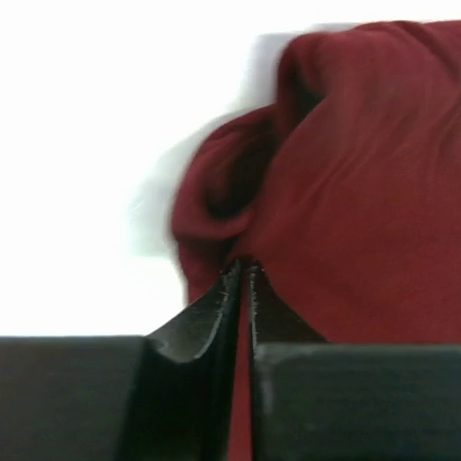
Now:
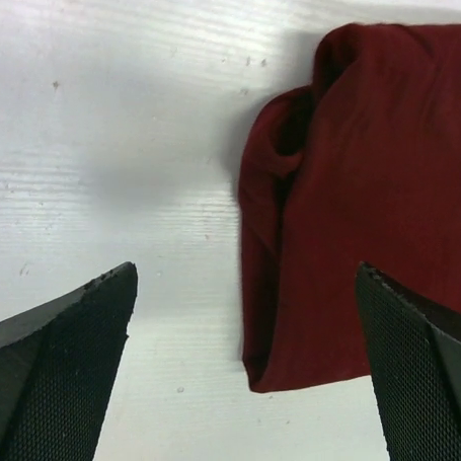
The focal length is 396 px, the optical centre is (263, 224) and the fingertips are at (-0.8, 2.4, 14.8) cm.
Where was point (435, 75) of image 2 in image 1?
[458, 93]
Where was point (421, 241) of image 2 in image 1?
[425, 311]
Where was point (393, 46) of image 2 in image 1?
[390, 60]
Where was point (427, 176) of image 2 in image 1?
[437, 231]
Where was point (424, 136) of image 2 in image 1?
[436, 177]
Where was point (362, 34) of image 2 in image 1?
[341, 49]
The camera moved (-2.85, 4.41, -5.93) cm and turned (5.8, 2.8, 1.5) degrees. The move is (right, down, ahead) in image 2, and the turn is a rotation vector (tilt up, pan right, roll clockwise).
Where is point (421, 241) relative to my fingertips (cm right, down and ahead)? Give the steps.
Match in image 1: (425, 311)
Lens distortion: small
With the camera's turn undone = (425, 311) rotated by (-5.8, -2.8, -1.5) degrees = (410, 348)
Disparity in y = 348 - 241 = 107 px
Pixels from centre = 348 - 224 = 124 px
Depth = (focal length × move down - pixels from centre × move ahead) / disparity = (396 × 4.41 - 124 × (-5.93)) / 107 = (1746.36 - (-735.32)) / 107 = 2481.68 / 107 = 23.2 cm
Right of the camera = (x - centre x) × depth / focal length = (421 - 263) × 23.2 / 396 = 9.3 cm
Down from the camera = (y - centre y) × depth / focal length = (241 - 224) × 23.2 / 396 = 1.0 cm
Offset = (right, down, depth) - fingertips = (9.3, 1.0, 23.2) - (-0.8, 2.4, 14.8) = (10.1, -1.4, 8.4) cm
Between the fingers? no
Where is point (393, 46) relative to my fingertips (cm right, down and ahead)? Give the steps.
Match in image 1: (390, 60)
Lens distortion: small
With the camera's turn undone = (390, 60) rotated by (-5.8, -2.8, -1.5) degrees = (361, 104)
Disparity in y = 104 - 46 = 58 px
Pixels from centre = 104 - 224 = -120 px
Depth = (focal length × move down - pixels from centre × move ahead) / disparity = (396 × 4.41 - (-120) × (-5.93)) / 58 = (1746.36 - 711.6) / 58 = 1034.76 / 58 = 17.8 cm
Right of the camera = (x - centre x) × depth / focal length = (393 - 263) × 17.8 / 396 = 5.8 cm
Down from the camera = (y - centre y) × depth / focal length = (46 - 224) × 17.8 / 396 = -8.0 cm
Offset = (right, down, depth) - fingertips = (5.8, -8.0, 17.8) - (-0.8, 2.4, 14.8) = (6.6, -10.4, 3.0) cm
Between the fingers? no
